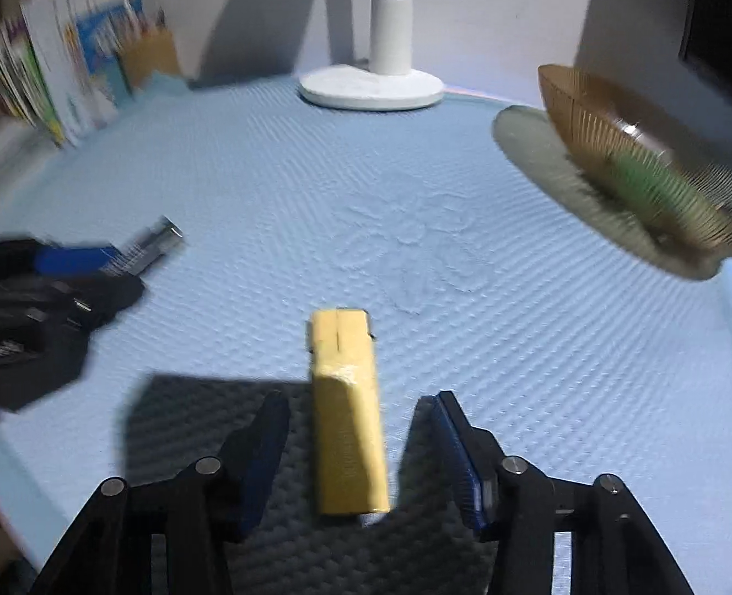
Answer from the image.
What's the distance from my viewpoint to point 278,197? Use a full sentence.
The range from the camera to point 278,197 is 204 millimeters.
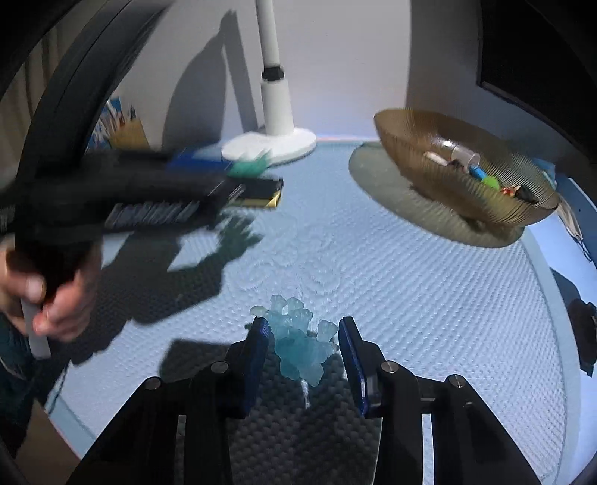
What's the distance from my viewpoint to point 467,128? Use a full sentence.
The range from the camera to point 467,128 is 268 millimeters.
